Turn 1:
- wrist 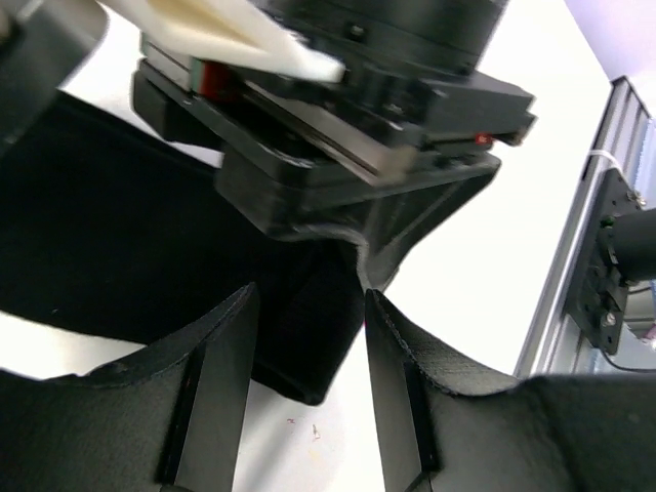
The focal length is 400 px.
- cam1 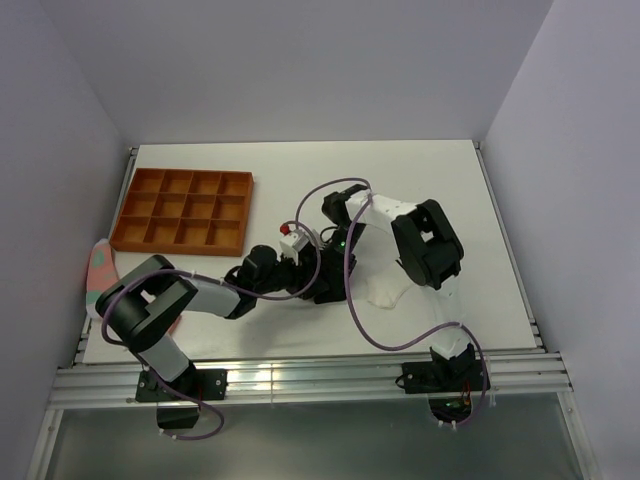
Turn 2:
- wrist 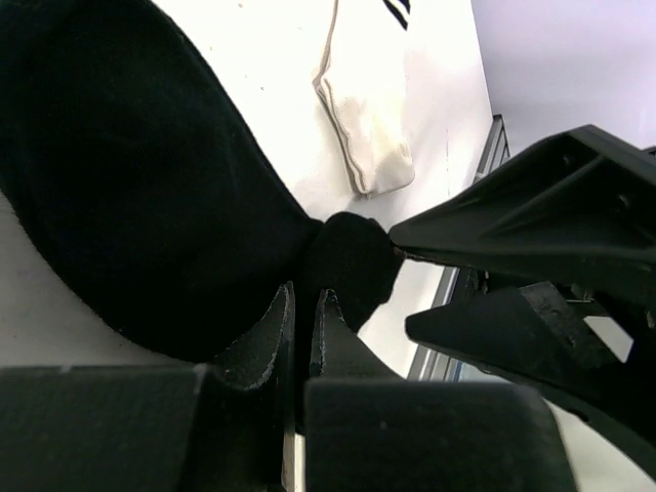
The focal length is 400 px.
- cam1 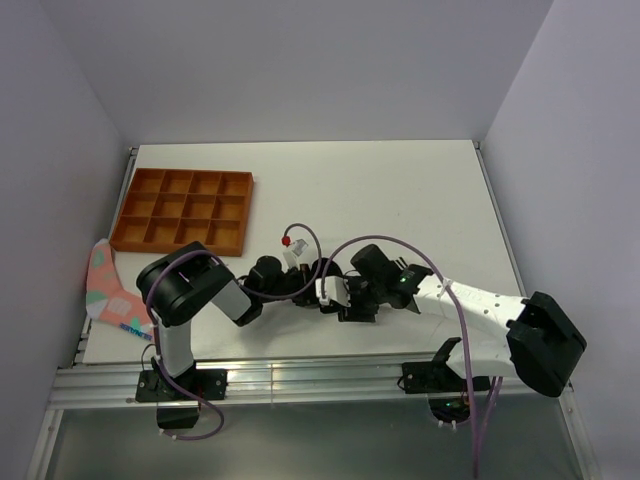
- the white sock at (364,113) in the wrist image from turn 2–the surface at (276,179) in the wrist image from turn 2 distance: 90 mm
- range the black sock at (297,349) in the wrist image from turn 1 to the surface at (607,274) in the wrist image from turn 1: 315 mm
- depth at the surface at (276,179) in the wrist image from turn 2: 156 mm
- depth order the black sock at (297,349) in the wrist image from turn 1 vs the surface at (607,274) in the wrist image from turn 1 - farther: the surface at (607,274) in the wrist image from turn 1
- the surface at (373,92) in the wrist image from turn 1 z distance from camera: 66 mm
